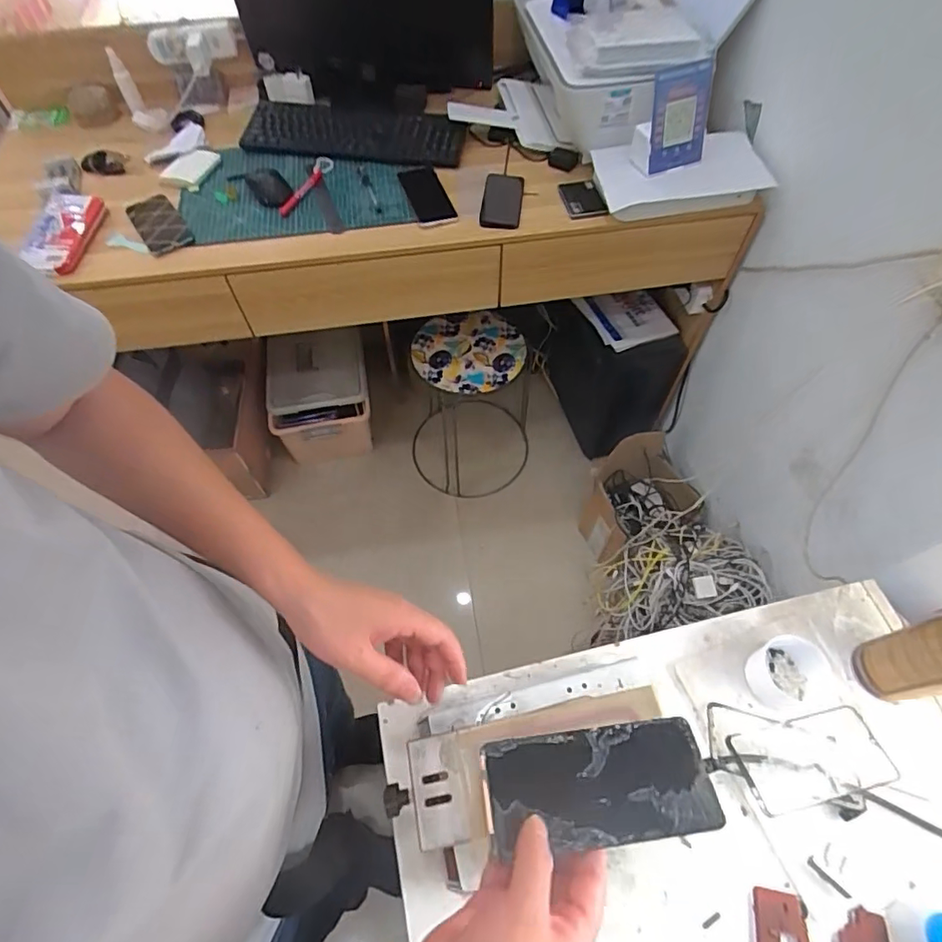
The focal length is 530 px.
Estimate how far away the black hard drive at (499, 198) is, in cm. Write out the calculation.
Endpoints: (501, 173), (501, 229)
True size ≈ 10.2 cm
Size in the image = 229 - 173 = 56 px
Depth = focal length · true size / size in the image = 530 · 10.2 / 56 = 96.5 cm
